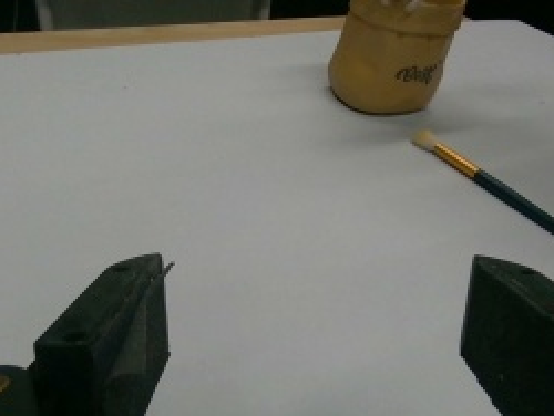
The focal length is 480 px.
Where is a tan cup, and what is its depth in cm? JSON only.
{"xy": [386, 63], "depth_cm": 33.3}
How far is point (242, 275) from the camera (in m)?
0.225
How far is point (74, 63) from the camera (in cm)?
36.3
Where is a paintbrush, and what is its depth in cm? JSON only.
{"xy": [424, 140], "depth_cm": 33.5}
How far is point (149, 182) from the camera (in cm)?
26.7
